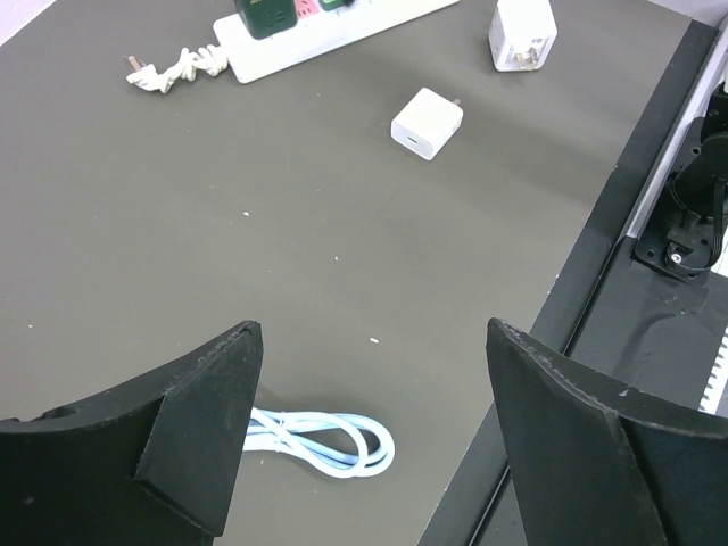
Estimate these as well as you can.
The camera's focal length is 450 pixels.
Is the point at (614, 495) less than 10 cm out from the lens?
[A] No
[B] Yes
B
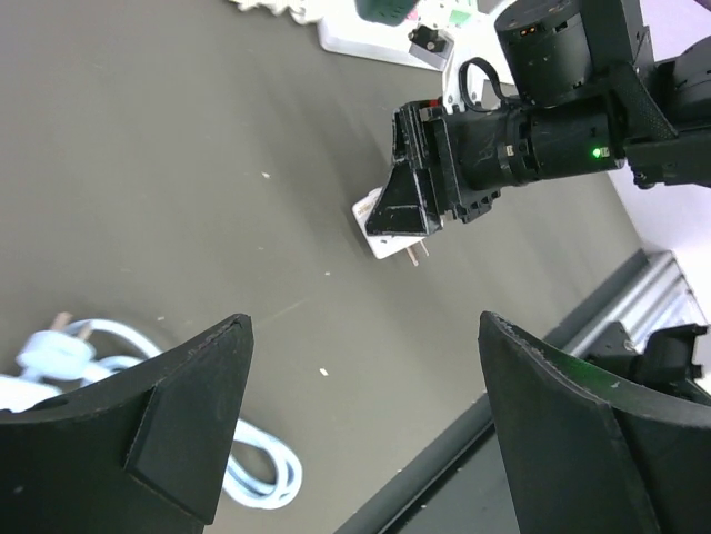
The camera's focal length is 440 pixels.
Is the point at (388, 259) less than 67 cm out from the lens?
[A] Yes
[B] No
A
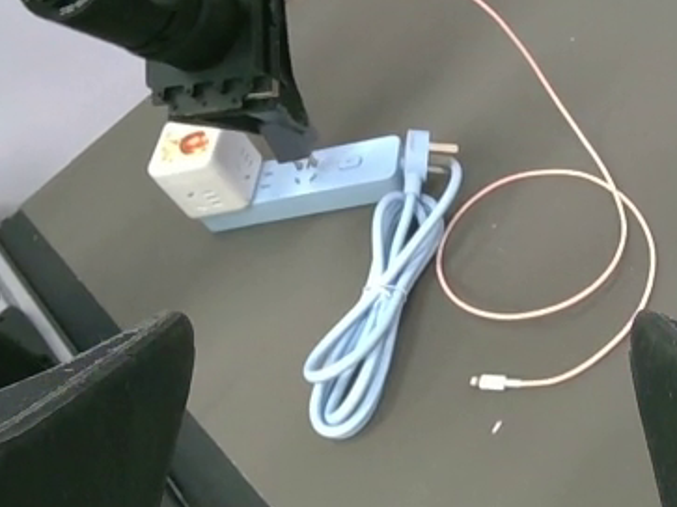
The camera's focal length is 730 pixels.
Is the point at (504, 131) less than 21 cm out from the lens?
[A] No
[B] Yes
A
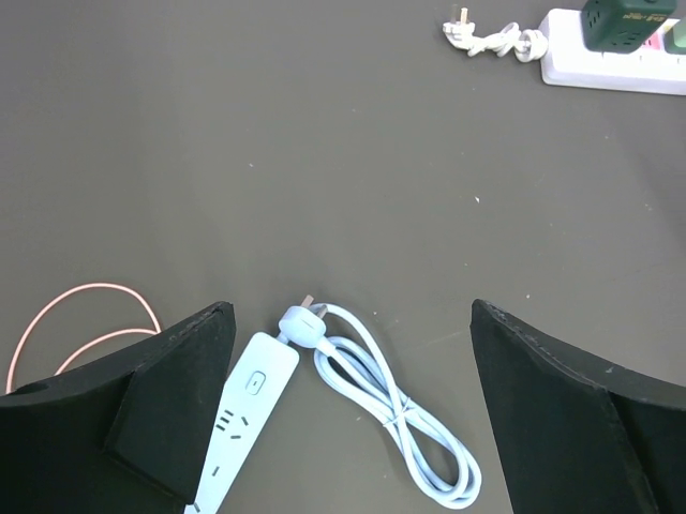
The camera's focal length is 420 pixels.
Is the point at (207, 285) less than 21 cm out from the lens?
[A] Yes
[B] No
B
